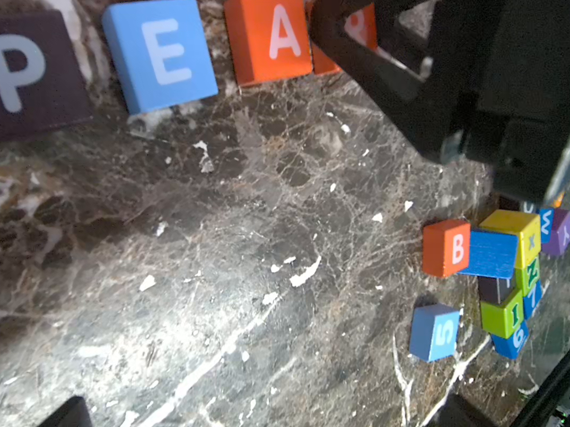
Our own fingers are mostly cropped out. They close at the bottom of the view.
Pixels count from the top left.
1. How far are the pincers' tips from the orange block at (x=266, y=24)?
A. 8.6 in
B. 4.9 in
B. 4.9 in
